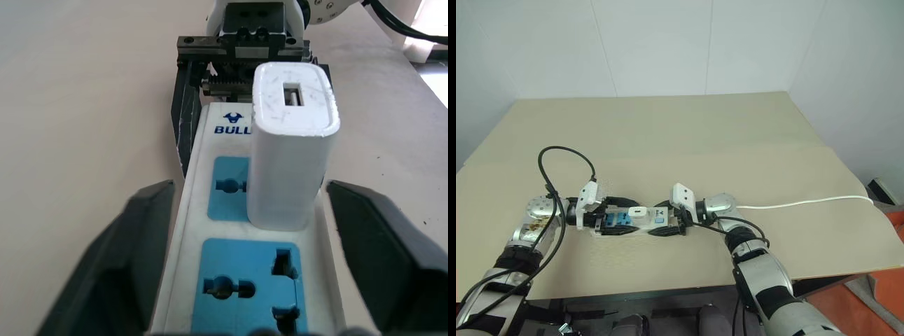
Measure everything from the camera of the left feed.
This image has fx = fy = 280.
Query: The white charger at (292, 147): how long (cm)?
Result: 5.8 cm.
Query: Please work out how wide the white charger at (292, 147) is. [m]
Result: 0.021 m.
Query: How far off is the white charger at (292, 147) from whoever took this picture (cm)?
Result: 7.3 cm.
